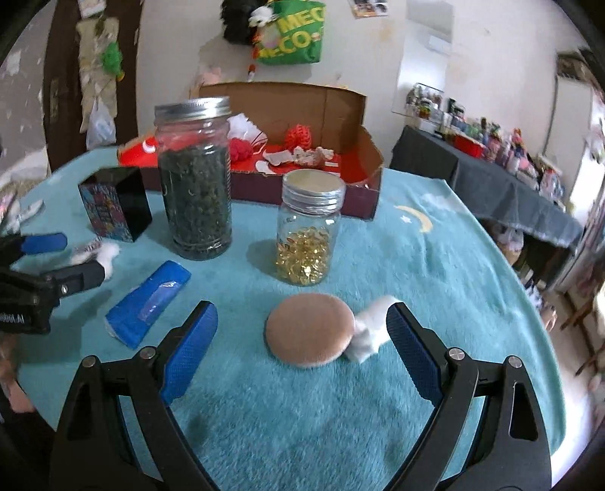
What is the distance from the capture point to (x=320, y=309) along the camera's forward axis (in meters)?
0.134

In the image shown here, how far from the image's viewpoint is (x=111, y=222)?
0.580 feet

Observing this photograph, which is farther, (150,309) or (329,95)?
(329,95)

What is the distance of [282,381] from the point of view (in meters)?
0.114

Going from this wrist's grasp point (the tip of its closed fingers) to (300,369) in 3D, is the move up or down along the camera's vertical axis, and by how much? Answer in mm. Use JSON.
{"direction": "down", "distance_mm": 38}

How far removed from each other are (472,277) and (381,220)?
0.128m

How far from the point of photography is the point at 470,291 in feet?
0.597

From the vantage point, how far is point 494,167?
0.738 metres

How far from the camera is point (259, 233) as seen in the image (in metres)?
0.223

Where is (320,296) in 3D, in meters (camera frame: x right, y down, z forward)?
(0.012, 0.035, 0.145)

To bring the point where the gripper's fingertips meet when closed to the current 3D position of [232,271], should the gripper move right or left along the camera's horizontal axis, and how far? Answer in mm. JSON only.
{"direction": "left", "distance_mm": 56}

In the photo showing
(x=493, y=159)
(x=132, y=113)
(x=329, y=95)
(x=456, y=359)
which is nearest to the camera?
(x=456, y=359)

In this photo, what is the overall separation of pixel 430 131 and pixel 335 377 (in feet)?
4.362

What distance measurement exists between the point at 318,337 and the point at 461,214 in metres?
0.338

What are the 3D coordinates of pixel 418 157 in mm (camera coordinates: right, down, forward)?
(533, -379, 919)

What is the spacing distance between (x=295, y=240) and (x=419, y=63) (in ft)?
4.610

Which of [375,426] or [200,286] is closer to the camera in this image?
[375,426]

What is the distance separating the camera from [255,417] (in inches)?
3.72

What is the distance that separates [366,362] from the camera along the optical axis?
0.127 m

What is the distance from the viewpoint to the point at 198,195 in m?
0.152

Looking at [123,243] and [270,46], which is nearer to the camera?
[123,243]

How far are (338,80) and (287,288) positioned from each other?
1.289 meters

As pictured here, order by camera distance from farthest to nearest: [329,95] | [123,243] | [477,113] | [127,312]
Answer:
[477,113], [329,95], [123,243], [127,312]

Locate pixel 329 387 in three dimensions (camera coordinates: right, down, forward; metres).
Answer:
(0.016, 0.083, 0.113)

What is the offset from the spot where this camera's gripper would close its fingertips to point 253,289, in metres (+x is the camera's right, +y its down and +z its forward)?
(-0.036, -0.001, 0.039)

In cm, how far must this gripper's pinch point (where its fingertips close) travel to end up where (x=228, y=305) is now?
5.7
